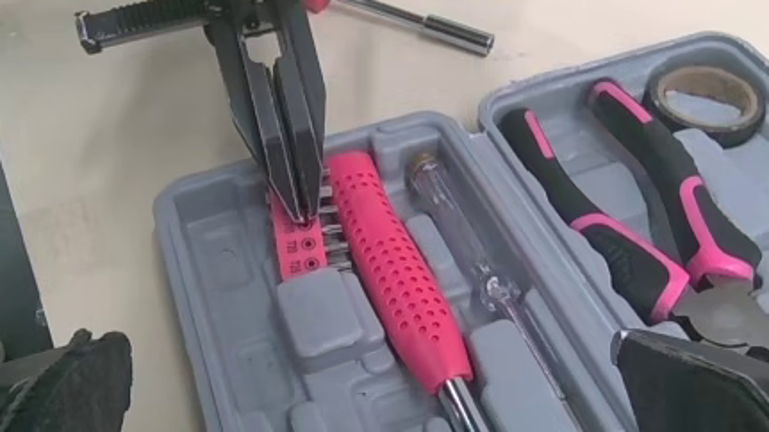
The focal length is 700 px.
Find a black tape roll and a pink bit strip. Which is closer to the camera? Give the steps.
Black tape roll: at (709, 83), depth ≈ 28.5 cm
Pink bit strip: at (712, 261), depth ≈ 22.6 cm
Depths: 22.6 < 28.5
Closer: pink bit strip
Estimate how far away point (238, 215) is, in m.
0.262
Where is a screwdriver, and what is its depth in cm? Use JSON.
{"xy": [439, 25], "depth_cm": 32.8}
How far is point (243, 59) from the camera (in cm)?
22.6
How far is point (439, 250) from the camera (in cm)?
24.4
